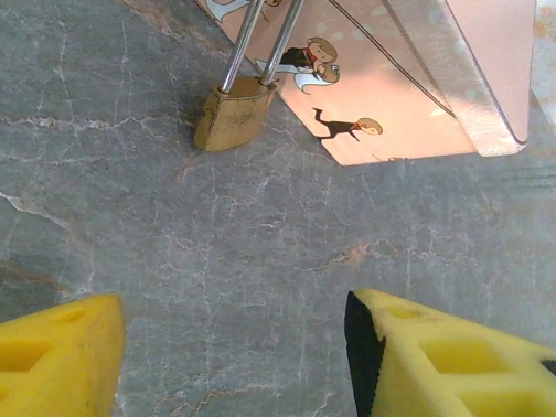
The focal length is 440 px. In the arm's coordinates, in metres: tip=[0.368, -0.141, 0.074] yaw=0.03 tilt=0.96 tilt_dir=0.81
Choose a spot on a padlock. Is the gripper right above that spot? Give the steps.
Padlock: at (236, 105)
Spot straight below the gripper: (95, 286)
Error right in the picture ≈ 0.040 m
Error up in the picture ≈ 0.061 m
Picture right, in the arm's axes = (cos(yaw), sin(yaw)) = (cos(0.03), sin(0.03)) = (1.000, 0.030)
Picture up, in the arm's axes = (-sin(yaw), cos(yaw)) = (-0.030, 1.000)
Move = error right * picture right + error up * picture up = 0.040 * (1.000, 0.030) + 0.061 * (-0.030, 1.000) = (0.038, 0.062) m
New position = tip + move = (0.368, -0.141) + (0.038, 0.062) = (0.406, -0.079) m
Distance to move = sqrt(0.038^2 + 0.062^2) = 0.073 m
Lined up (within 0.02 m)? 0.073 >= 0.02, so no
